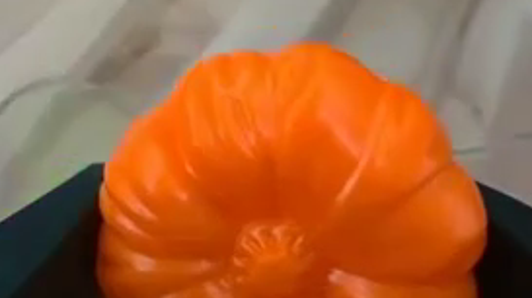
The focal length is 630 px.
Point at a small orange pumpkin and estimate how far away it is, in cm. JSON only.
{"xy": [291, 248], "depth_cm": 7.6}
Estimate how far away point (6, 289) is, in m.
0.06
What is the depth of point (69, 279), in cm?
8.0
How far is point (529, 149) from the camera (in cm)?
40.5
